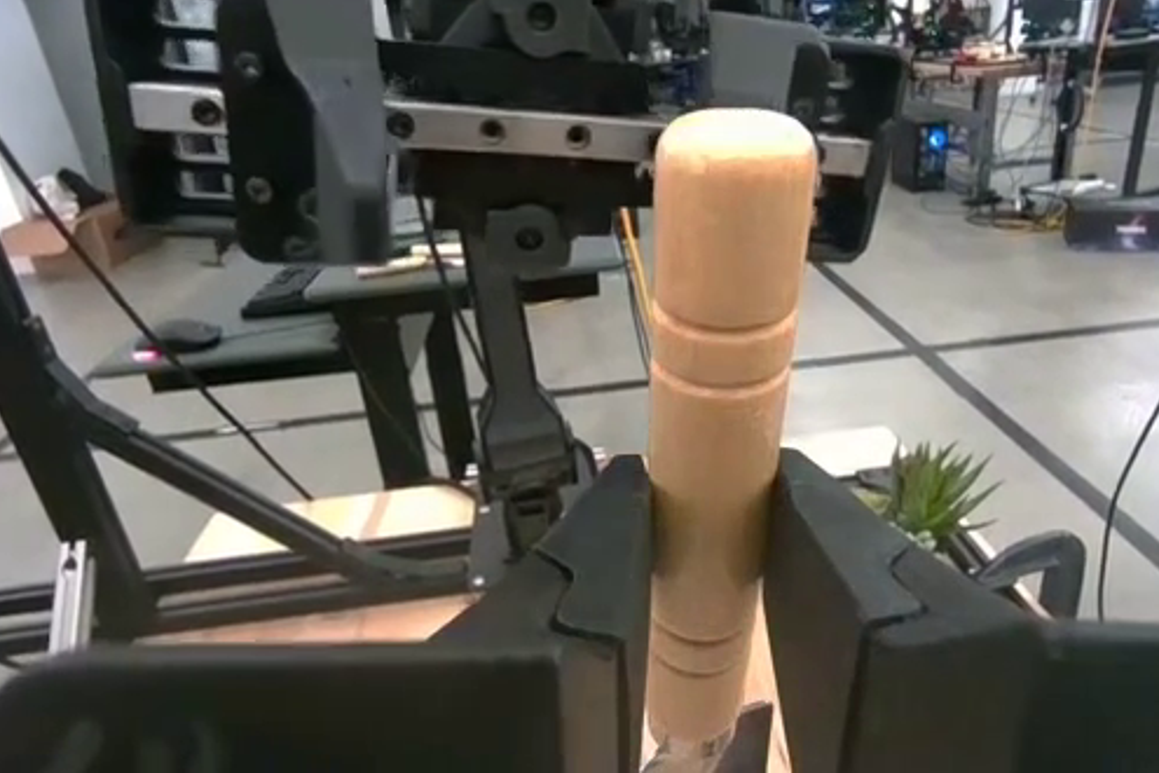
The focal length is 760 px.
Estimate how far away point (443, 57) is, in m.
0.174
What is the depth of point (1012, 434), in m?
2.450
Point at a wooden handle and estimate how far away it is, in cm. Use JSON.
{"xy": [727, 375], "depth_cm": 8.3}
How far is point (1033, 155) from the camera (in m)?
4.998
